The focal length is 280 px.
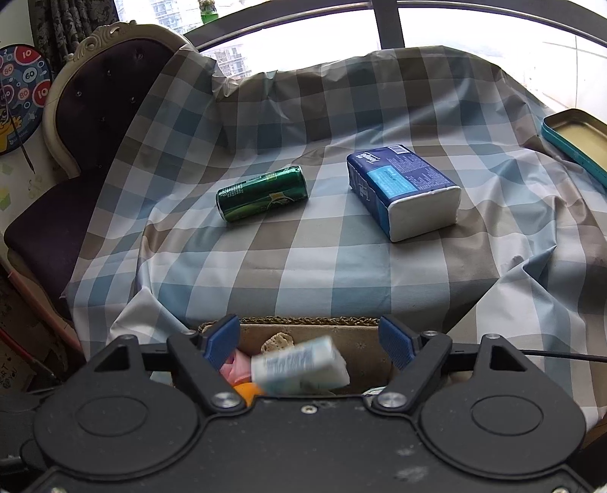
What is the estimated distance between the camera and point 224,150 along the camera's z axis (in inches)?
27.12

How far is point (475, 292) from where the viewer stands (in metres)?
0.262

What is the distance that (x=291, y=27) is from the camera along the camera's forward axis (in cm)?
71.5

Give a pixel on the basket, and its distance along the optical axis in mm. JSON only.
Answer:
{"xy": [304, 321], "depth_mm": 275}

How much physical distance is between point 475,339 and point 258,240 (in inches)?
12.05

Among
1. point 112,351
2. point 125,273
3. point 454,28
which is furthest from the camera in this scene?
point 454,28

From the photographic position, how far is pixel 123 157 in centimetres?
56.1

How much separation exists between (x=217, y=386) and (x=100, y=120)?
0.845m

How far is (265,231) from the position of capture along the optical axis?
0.414 meters

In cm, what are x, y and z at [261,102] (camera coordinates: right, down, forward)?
(-12.6, -37.2, 63.7)

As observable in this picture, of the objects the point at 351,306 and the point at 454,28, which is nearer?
the point at 351,306

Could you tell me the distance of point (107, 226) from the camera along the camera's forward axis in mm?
543

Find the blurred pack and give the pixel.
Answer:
(300, 364)

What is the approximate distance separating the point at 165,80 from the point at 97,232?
16.46 inches

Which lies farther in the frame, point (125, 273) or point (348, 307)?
point (125, 273)

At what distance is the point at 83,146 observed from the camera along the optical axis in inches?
22.00

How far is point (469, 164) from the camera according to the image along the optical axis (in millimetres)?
444

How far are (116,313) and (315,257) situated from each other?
1.101 feet

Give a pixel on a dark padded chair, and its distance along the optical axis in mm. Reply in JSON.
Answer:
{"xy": [95, 114], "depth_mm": 544}

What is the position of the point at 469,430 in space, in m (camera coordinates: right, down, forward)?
(0.032, 0.036, 0.042)
